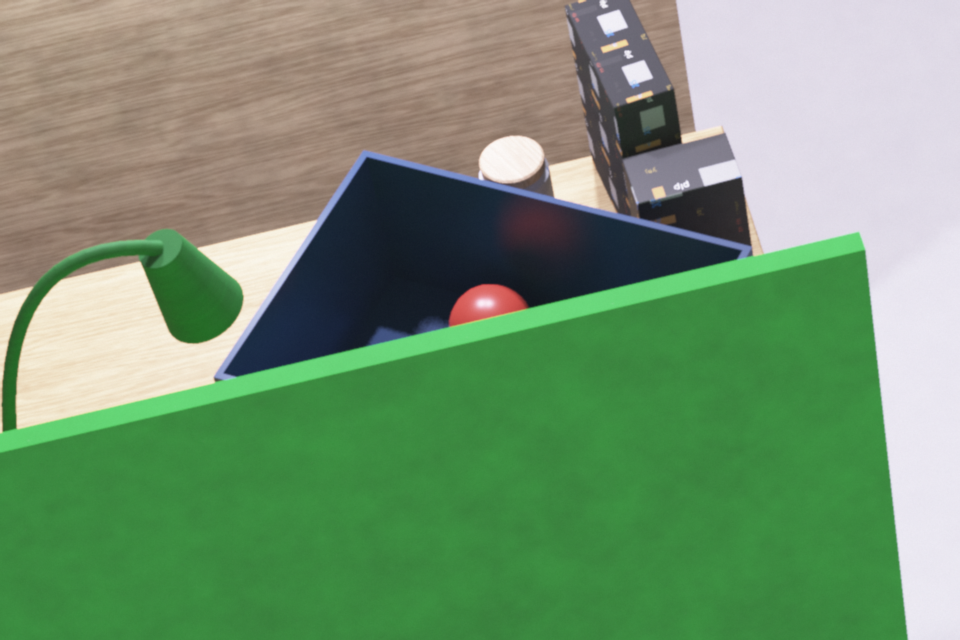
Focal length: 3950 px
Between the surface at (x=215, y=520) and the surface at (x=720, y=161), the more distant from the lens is the surface at (x=720, y=161).
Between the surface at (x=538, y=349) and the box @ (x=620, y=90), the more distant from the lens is the box @ (x=620, y=90).
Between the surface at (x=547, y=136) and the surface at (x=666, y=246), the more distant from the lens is the surface at (x=547, y=136).
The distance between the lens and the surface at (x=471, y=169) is 14.3ft.
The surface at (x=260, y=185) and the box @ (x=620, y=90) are 2.5ft apart.
